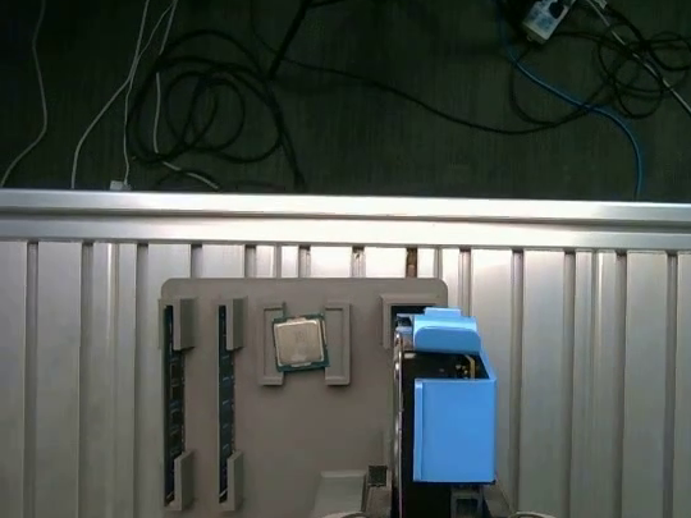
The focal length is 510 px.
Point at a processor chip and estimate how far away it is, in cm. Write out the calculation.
Position in the image: (297, 335)
Edges: (297, 318), (303, 368)
Apparent size = √((303 - 297)² + (368 - 318)²) = 50 px
True size ≈ 3.6 cm
Depth = focal length × true size / apparent size = 510 × 3.6 / 50 = 36.7 cm
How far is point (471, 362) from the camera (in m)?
0.124
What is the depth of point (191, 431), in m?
0.362
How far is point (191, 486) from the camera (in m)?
0.357
